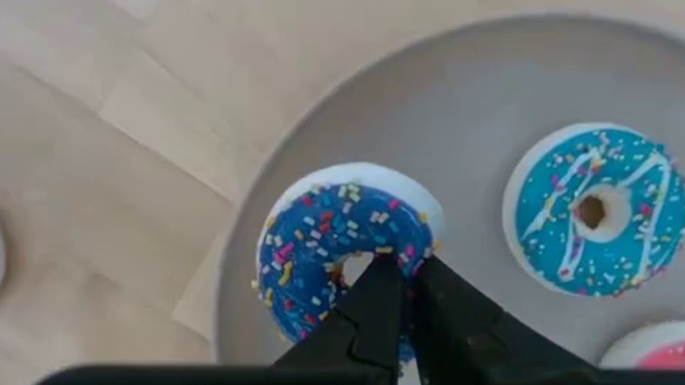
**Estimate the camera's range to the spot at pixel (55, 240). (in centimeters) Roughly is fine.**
About 16 cm from the camera.

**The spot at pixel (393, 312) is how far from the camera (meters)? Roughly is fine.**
0.07 m.

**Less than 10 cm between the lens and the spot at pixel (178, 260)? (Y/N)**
N.

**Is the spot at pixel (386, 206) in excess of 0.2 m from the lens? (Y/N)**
N.

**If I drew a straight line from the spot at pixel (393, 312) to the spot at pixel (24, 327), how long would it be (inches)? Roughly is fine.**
About 6 in.

